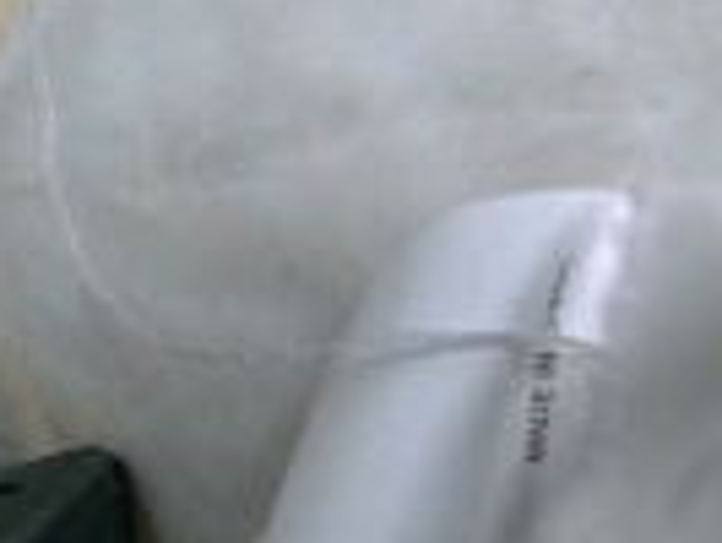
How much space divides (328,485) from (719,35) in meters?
0.04

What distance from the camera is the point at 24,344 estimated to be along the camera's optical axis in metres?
0.09

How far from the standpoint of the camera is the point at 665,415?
0.229ft

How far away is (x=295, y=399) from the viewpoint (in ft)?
0.27

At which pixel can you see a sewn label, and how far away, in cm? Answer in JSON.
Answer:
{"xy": [464, 447], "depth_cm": 7.1}

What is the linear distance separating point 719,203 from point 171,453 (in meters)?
0.04

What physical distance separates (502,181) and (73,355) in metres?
0.04

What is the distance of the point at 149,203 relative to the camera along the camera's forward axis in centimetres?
8.8

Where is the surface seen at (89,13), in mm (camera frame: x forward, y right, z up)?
(97, -20, 19)

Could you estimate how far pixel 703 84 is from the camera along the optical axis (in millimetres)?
75

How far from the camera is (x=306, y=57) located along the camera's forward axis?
8.6 centimetres

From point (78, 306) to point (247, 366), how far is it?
1.5 cm

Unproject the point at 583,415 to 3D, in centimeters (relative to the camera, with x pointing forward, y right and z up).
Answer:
(7.0, 1.4, -0.9)

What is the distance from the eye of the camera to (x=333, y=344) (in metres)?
0.08

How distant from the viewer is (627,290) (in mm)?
71
